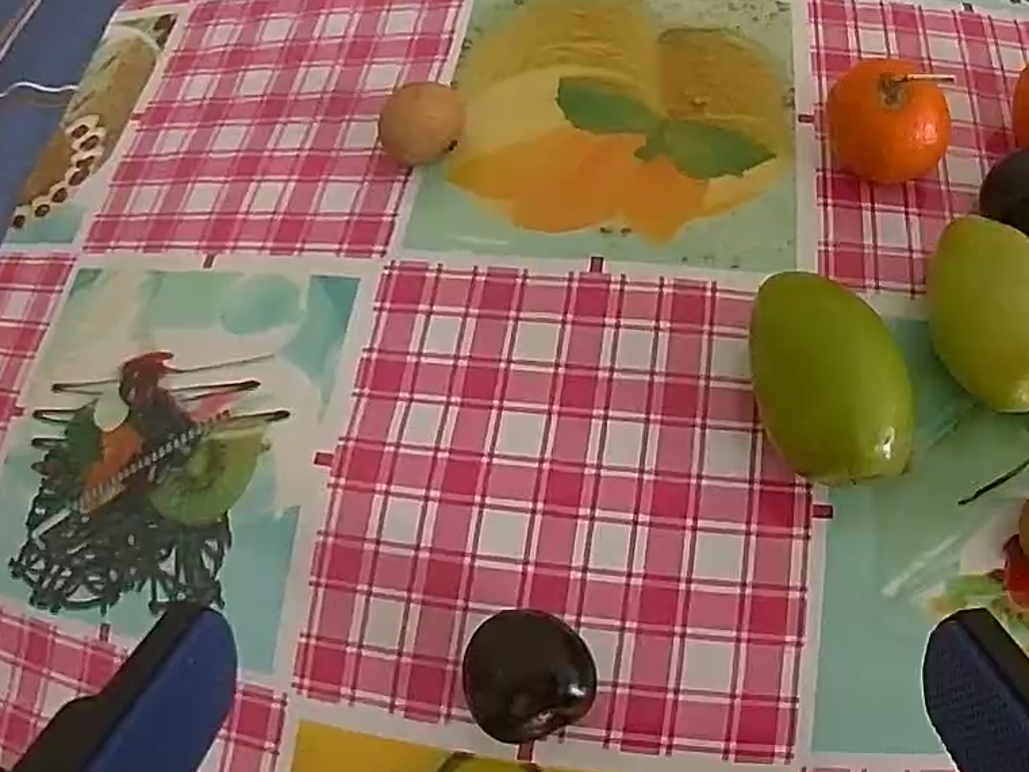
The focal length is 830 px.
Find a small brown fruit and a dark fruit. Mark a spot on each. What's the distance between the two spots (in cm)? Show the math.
Small brown fruit: pixel (419, 123), depth ≈ 23.3 cm
Dark fruit: pixel (1028, 198), depth ≈ 20.6 cm
Gap across the image ≈ 17.5 cm
Depth gap = 23.3 - 20.6 = 2.7 cm
Straight-line distance = sqrt(gap across the image^2 + depth gap^2) = sqrt(17.5^2 + 2.7^2) = 17.7 cm
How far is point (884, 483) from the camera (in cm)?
19.4
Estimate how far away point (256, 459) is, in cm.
21.4
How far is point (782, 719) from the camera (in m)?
0.174
